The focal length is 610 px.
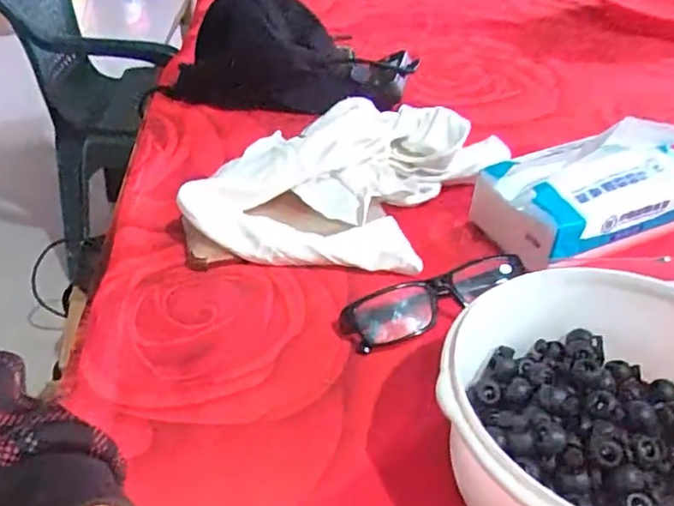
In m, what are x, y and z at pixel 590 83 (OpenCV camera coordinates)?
(0.324, -0.217, 0.793)

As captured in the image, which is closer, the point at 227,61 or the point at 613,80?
the point at 227,61

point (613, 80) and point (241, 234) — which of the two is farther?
point (613, 80)

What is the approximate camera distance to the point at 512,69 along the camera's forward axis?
2.628 feet

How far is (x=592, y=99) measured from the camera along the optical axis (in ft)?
2.463

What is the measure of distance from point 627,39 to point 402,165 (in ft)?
1.972

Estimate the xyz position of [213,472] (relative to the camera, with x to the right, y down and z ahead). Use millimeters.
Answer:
(-66, 118, 323)

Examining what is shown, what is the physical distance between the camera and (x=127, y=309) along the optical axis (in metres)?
0.410

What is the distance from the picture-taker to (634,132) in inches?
18.54

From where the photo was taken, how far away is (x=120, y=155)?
0.997m

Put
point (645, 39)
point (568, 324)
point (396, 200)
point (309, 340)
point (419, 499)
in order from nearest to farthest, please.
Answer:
point (419, 499) → point (568, 324) → point (309, 340) → point (396, 200) → point (645, 39)

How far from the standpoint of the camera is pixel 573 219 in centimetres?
43.1

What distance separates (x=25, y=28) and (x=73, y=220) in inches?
13.81

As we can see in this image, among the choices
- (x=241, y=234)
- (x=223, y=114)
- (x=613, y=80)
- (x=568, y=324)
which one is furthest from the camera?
(x=613, y=80)

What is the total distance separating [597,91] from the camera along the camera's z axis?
0.774 m

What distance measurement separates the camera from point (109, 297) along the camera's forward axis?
415 mm

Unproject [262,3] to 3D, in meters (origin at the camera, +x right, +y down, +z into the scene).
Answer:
(-0.081, -0.271, 0.656)

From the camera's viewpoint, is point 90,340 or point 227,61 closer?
point 90,340

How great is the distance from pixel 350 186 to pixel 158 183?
17.6cm

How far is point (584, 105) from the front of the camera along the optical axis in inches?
29.10

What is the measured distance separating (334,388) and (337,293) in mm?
91

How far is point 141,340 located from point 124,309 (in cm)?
3.0

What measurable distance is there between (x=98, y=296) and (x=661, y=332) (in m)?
0.354
